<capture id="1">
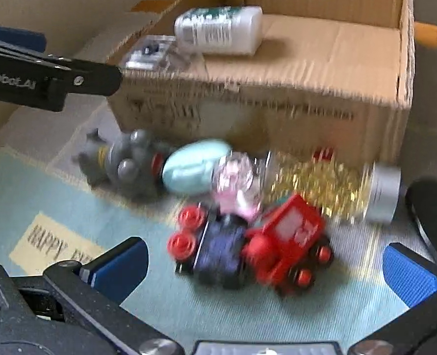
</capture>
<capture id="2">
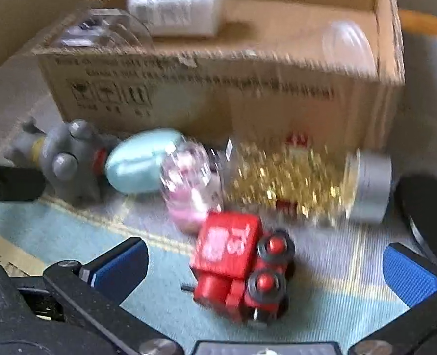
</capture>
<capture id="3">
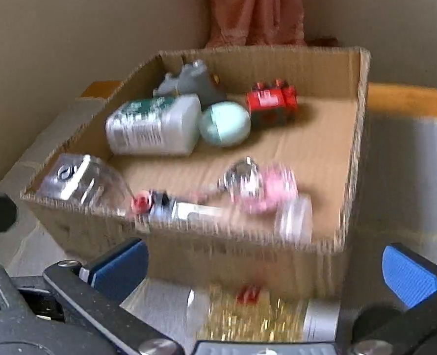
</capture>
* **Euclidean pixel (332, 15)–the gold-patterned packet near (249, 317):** 1123 millimetres
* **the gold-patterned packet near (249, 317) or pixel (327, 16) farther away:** Pixel (327, 16)
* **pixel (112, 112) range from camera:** 372 millimetres
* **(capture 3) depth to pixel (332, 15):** 1089 millimetres
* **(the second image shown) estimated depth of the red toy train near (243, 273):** 169 millimetres
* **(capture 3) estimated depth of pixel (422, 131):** 340 millimetres
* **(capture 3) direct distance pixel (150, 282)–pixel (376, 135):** 261 millimetres
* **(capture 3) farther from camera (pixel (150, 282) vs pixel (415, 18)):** Pixel (415, 18)
